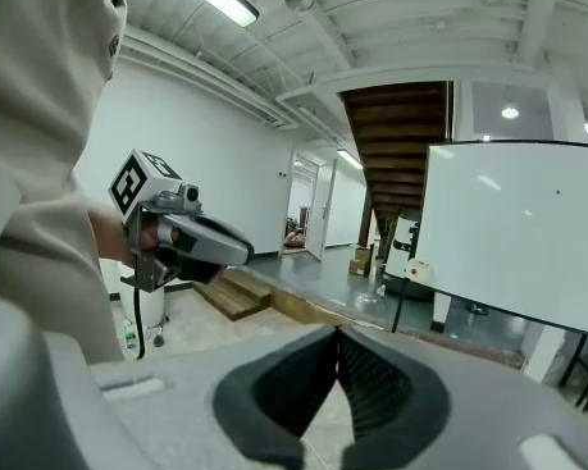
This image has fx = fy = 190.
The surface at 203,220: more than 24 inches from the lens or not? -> No.
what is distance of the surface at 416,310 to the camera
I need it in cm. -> 172.2 centimeters.
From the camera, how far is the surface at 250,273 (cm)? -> 279.5 centimeters.
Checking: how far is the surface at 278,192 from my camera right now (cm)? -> 345.4 centimeters.
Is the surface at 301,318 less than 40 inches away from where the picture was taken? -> No.
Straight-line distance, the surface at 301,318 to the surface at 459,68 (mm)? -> 2904 millimeters.
